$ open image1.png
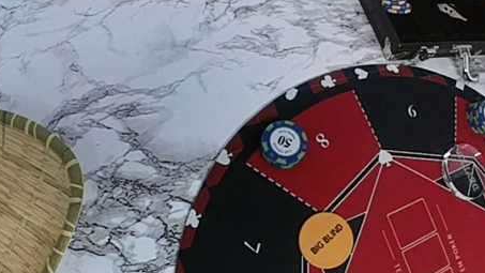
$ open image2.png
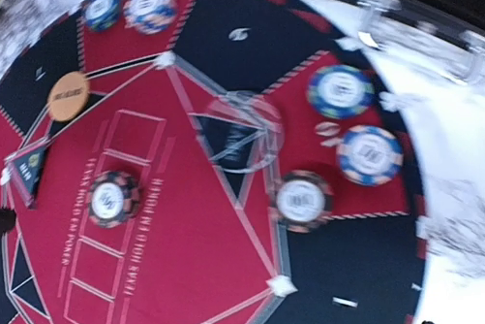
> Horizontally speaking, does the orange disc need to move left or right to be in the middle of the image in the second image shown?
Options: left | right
right
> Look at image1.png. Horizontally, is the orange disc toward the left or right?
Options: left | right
right
